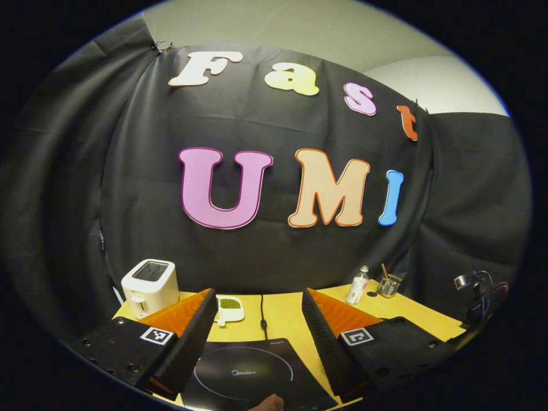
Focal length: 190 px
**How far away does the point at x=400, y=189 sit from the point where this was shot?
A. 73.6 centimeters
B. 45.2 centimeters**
A.

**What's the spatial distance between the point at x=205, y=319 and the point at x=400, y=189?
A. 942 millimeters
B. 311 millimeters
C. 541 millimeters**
A.

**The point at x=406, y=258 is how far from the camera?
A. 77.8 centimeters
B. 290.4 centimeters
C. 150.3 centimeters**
A.

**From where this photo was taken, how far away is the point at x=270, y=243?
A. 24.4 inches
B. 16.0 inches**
A.

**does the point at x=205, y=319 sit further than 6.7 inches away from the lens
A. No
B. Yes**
A.

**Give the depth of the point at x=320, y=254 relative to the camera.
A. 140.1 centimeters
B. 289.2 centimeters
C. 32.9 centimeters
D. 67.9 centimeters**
D.

